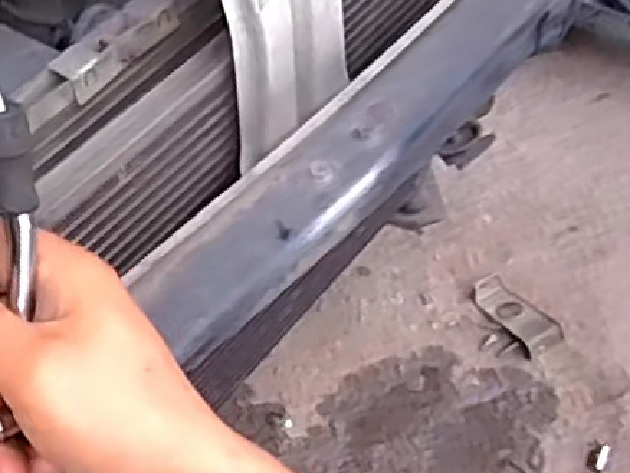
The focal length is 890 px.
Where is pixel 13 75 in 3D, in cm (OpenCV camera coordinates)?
(-14.6, -7.8, 41.3)

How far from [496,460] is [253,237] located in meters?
0.623

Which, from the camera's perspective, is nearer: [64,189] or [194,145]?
[64,189]

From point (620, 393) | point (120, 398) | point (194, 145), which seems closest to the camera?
point (120, 398)

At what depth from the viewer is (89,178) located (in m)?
0.382

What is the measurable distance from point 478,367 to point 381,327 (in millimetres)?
113

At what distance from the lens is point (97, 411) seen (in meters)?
0.273

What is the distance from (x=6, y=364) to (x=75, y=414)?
0.033 m

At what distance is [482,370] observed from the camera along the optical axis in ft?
3.398

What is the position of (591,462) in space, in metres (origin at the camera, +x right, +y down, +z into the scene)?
(0.276, 0.231, 0.972)

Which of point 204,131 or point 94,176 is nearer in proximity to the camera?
point 94,176

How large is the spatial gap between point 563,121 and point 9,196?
1067 millimetres

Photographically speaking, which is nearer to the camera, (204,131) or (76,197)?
(76,197)

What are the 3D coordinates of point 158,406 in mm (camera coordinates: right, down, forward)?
(-50, 55, 281)

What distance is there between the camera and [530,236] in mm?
1140

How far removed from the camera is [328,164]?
470 millimetres

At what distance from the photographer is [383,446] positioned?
3.187ft

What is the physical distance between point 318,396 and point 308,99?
580mm

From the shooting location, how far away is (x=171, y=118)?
0.416 metres

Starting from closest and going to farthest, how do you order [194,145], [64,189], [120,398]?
[120,398] < [64,189] < [194,145]

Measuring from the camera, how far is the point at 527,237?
113.9 centimetres

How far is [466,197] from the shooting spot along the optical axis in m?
1.173

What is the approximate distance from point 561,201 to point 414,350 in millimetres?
286
